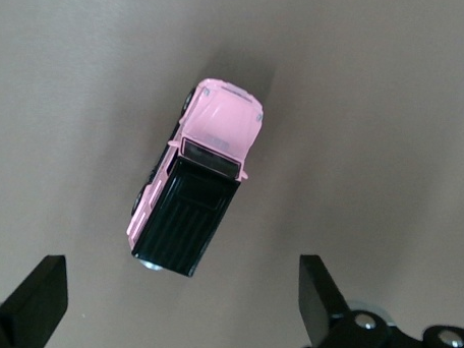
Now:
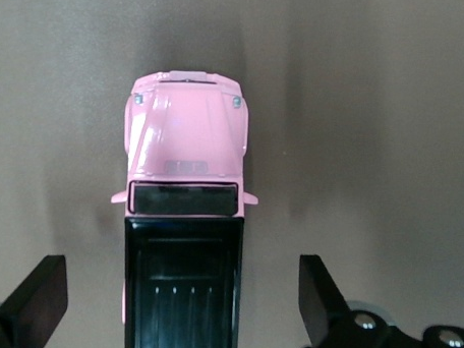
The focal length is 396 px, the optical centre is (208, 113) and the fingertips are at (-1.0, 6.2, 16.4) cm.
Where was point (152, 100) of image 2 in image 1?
[213, 96]
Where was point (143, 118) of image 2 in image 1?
[205, 104]
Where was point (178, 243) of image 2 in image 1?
[201, 181]
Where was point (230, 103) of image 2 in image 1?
[255, 117]
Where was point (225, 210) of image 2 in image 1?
[230, 174]
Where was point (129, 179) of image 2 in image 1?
[183, 135]
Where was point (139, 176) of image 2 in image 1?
[189, 136]
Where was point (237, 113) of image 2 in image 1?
[256, 124]
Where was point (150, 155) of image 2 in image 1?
[200, 126]
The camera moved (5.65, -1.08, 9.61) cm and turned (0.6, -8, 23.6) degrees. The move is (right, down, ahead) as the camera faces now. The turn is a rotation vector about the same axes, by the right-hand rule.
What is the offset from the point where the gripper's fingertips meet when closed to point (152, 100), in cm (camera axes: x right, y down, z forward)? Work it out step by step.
Match in image 1: (213, 96)
Lens distortion: small
Without the rotation = (213, 96) rotated by (-0.6, 8, -23.6) degrees = (261, 88)
Disparity in x = 261 - 152 = 109 px
Pixels from centre = 261 - 208 = 53 px
Depth = (focal length * move right - pixels from centre * move ahead) / disparity = (396 * 5.65 - 53 * 9.61) / 109 = (2237.4 - 509.33) / 109 = 1728.07 / 109 = 15.9 cm
Right of the camera = (x - centre x) * depth / focal length = (152 - 208) * 15.9 / 396 = -2.2 cm
Down from the camera = (y - centre y) * depth / focal length = (100 - 113) * 15.9 / 396 = -0.5 cm
From the fingertips = (right, down, depth) - fingertips = (-2.2, -0.5, 15.9) - (-1.0, 6.2, 16.4) = (-1.2, -6.7, -0.5) cm
Would closing now pinch that exact spot? no
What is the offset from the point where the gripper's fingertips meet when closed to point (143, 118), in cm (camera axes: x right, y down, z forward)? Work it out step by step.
Match in image 1: (205, 104)
Lens distortion: small
Without the rotation = (205, 104) rotated by (-0.6, 8, -23.6) degrees = (256, 99)
Disparity in x = 256 - 143 = 113 px
Pixels from centre = 256 - 208 = 48 px
Depth = (focal length * move right - pixels from centre * move ahead) / disparity = (396 * 5.65 - 48 * 9.61) / 113 = (2237.4 - 461.28) / 113 = 1776.12 / 113 = 15.7 cm
Right of the camera = (x - centre x) * depth / focal length = (143 - 208) * 15.7 / 396 = -2.6 cm
Down from the camera = (y - centre y) * depth / focal length = (118 - 113) * 15.7 / 396 = 0.2 cm
From the fingertips = (right, down, depth) - fingertips = (-2.6, 0.2, 15.7) - (-1.0, 6.2, 16.4) = (-1.6, -6.0, -0.7) cm
Would closing now pinch that exact spot? no
